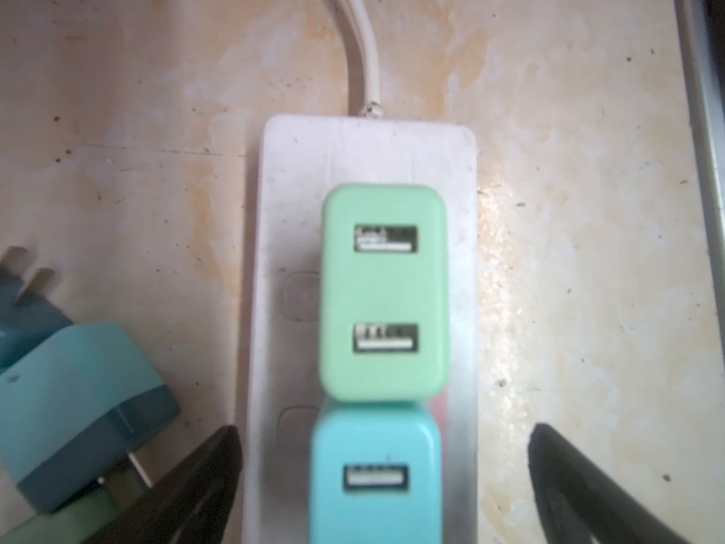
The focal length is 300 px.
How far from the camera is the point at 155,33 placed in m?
0.144

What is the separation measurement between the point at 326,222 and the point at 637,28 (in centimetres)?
19.2

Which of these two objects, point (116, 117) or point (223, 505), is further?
point (116, 117)

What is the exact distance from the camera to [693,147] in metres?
0.135

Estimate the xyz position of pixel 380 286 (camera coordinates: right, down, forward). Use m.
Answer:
(0.004, 0.003, 0.061)

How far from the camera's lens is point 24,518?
133 millimetres

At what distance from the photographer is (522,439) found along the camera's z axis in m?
0.130

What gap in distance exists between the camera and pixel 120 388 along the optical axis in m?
0.110

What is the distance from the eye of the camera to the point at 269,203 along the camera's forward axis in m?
0.109

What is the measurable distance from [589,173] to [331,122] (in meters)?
0.121

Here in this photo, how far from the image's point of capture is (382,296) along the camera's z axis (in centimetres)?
6.1

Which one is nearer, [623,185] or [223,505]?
[223,505]

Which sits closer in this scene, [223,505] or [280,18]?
[223,505]

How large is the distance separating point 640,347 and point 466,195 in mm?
109

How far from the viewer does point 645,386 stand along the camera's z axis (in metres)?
0.129

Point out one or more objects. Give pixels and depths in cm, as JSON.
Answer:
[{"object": "white power strip", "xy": [296, 188], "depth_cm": 11.0}, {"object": "cyan one-port plug", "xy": [374, 475], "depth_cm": 5.9}, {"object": "green two-port plug", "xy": [383, 291], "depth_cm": 6.1}]

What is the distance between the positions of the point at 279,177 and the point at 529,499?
6.32 inches

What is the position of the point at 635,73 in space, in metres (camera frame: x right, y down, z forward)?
(0.134, -0.091, 0.138)
